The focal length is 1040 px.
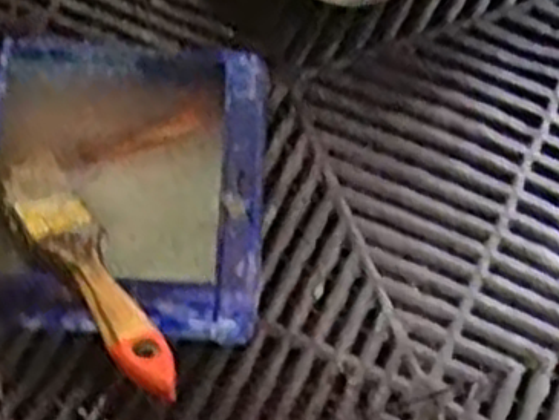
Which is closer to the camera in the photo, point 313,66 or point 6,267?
point 6,267

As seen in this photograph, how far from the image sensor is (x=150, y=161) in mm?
535

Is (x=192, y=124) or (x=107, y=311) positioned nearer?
(x=107, y=311)

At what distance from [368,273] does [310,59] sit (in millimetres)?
134

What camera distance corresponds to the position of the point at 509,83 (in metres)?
0.60

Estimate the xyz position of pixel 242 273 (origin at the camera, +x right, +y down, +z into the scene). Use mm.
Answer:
(-17, 30, 482)

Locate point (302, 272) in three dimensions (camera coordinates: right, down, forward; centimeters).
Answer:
(1.2, 3.2, 54.2)

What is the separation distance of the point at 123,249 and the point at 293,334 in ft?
0.32

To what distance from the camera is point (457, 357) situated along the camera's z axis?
20.52 inches

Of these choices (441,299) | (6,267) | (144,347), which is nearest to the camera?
(144,347)

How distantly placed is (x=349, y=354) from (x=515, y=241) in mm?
111

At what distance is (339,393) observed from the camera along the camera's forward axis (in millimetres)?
512

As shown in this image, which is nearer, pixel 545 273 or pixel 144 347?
pixel 144 347

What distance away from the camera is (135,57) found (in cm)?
54.2

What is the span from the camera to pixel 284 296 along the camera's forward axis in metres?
0.54

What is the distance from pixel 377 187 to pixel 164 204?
122mm

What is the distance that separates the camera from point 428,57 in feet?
1.98

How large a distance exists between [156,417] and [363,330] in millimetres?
113

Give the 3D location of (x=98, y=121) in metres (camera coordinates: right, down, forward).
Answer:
(-0.093, -0.046, 0.533)

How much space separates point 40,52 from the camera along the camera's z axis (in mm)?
520

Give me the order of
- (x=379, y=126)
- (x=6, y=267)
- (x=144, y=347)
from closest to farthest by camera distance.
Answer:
(x=144, y=347)
(x=6, y=267)
(x=379, y=126)

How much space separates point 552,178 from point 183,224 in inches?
8.11

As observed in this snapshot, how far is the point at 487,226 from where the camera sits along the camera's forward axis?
56.0cm
